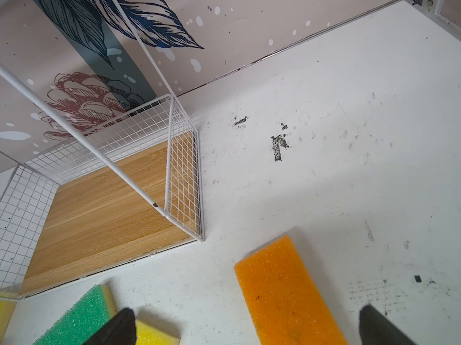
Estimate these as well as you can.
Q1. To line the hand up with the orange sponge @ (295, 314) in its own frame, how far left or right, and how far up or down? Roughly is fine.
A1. 5 cm to the right and 10 cm down

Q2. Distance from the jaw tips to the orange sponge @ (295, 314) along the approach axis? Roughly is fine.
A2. 7 cm

